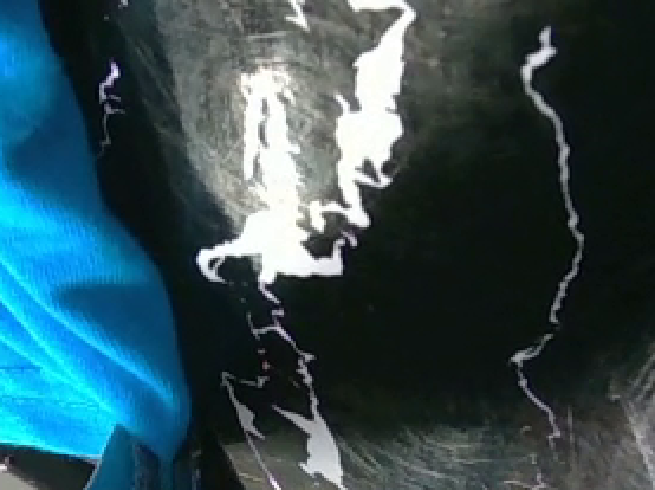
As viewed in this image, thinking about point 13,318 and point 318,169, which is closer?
point 318,169

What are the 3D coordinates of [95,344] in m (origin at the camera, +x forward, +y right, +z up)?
(0.112, -0.029, -0.012)

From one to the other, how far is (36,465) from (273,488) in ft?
0.321

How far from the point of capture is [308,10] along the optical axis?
0.079 metres

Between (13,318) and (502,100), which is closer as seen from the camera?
(502,100)

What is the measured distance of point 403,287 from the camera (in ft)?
0.317

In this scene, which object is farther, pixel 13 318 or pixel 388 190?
pixel 13 318

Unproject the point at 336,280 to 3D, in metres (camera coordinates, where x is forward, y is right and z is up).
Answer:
(0.102, 0.001, -0.004)

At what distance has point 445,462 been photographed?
115 millimetres

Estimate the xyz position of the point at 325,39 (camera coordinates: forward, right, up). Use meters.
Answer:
(0.080, 0.000, 0.017)

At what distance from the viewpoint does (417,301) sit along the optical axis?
0.097 metres

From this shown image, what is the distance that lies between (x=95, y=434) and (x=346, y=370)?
0.058 metres

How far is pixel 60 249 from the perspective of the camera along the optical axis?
4.09 inches

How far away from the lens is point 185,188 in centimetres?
10.4

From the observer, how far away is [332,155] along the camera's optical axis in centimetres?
8.9

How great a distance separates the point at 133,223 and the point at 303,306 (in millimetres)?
25

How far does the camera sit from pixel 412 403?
11.0 centimetres

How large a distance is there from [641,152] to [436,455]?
54mm

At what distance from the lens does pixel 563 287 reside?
8.5 centimetres

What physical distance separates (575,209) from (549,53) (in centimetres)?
1.4
